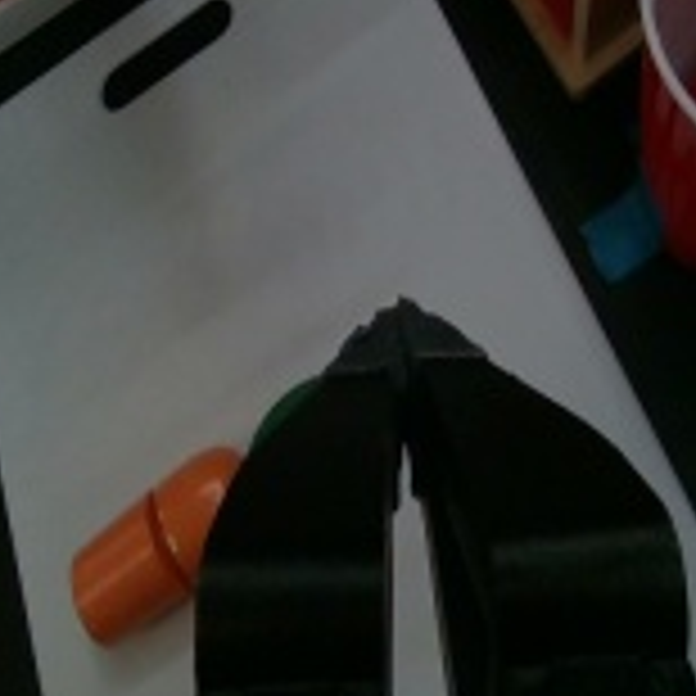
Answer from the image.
Find the distance between the point at (359, 286) and the camera.
36.1 cm
How far into the scene is the point at (42, 341), counting from the camera?
39.6 cm
Range to the point at (576, 183)?
34.9 cm
Compute the depth of the point at (196, 255) in camera coordinates.
38.7 cm
